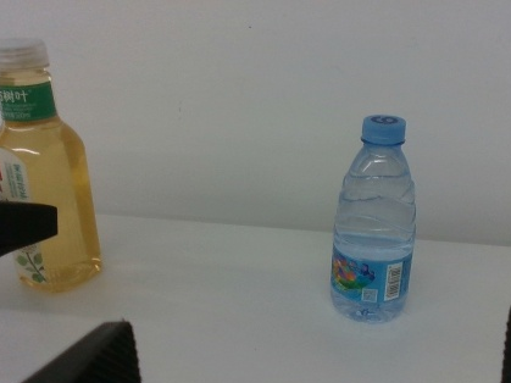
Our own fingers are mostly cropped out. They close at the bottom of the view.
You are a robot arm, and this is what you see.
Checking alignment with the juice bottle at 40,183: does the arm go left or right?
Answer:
Left.
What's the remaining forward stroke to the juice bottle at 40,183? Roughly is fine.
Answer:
32 cm.
